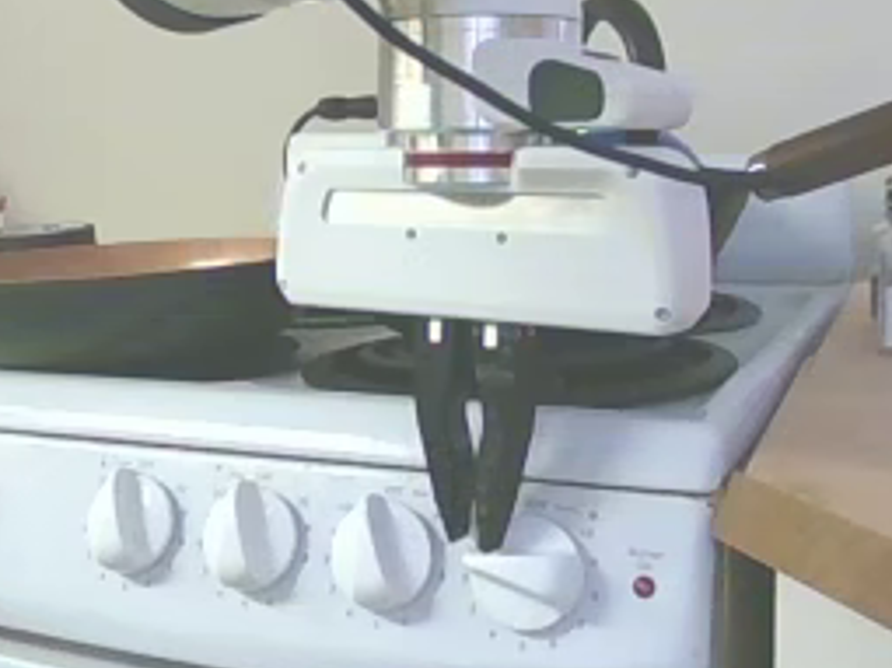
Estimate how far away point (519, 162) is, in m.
0.552
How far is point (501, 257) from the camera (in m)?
0.567
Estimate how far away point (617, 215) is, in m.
0.534
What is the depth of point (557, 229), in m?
0.551
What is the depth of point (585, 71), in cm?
52.4
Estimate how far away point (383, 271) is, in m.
0.606
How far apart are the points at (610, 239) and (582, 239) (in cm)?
1.2
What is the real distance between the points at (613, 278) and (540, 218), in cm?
4.1
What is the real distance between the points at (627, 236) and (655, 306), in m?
0.029
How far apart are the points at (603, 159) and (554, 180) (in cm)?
2.7
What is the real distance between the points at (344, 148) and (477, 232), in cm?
7.8
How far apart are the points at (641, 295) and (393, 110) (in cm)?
12.6
